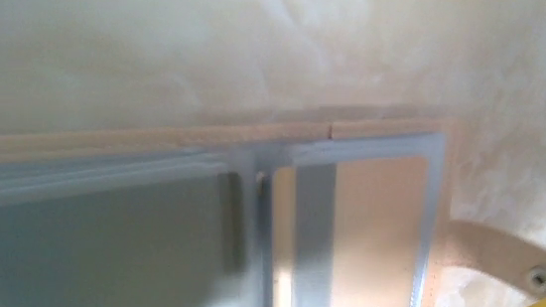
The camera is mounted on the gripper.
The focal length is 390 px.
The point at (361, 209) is 0.0 inches above the table.
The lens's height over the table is 3.9 inches.
